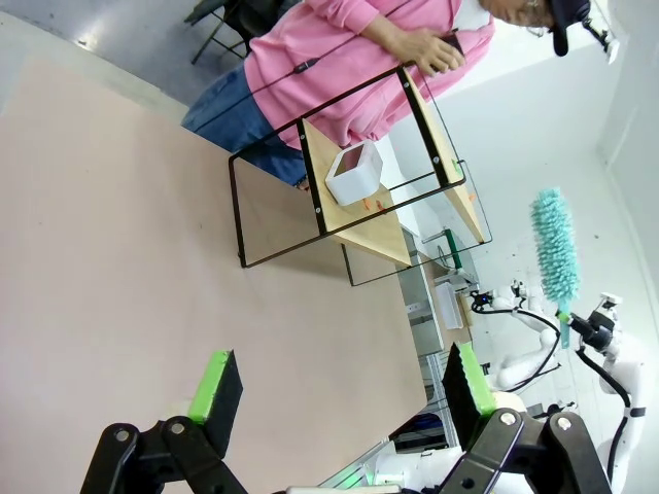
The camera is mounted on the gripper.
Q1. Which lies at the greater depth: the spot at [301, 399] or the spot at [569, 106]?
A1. the spot at [569, 106]

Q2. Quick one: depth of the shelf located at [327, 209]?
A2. 0.52 m

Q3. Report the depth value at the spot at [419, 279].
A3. 2.12 m

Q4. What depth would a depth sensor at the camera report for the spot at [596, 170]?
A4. 3.11 m

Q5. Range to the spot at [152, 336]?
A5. 0.37 m

